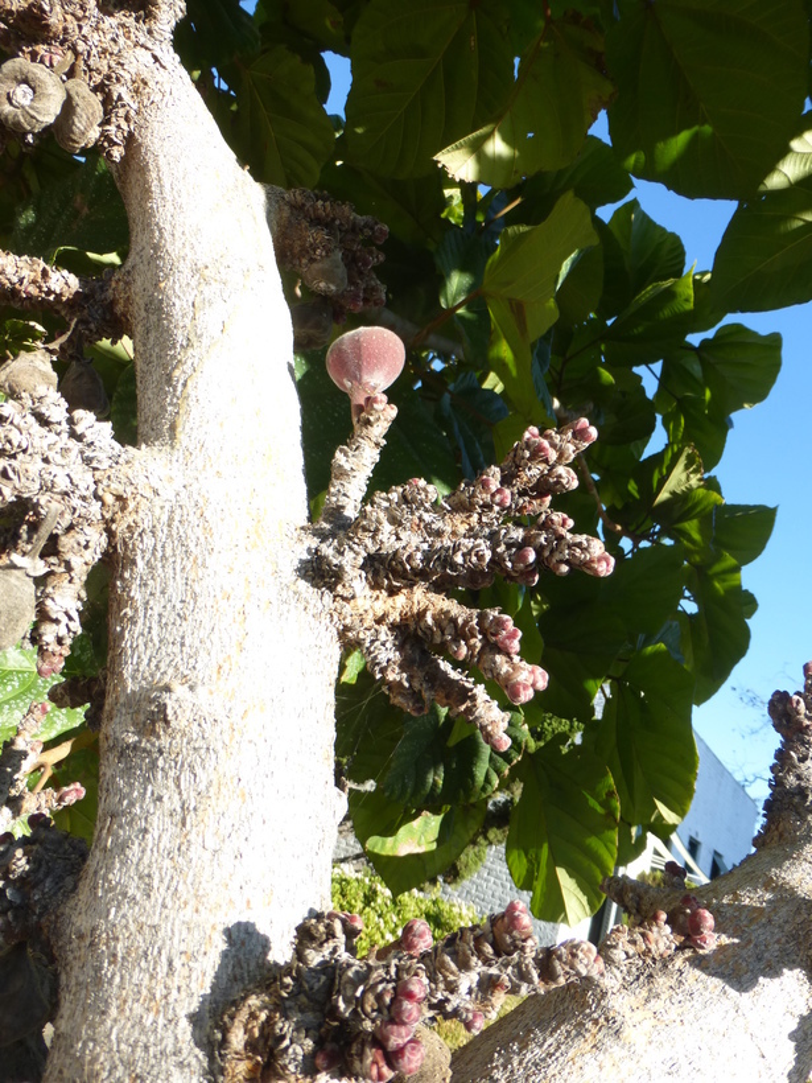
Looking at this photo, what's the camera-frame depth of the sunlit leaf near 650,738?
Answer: About 94.0 centimeters.
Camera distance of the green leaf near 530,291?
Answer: About 74.6 centimeters.
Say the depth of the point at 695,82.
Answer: About 79.1 centimeters.
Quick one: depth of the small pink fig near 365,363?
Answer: About 58.9 centimeters.
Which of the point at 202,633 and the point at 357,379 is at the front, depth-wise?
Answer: The point at 202,633.
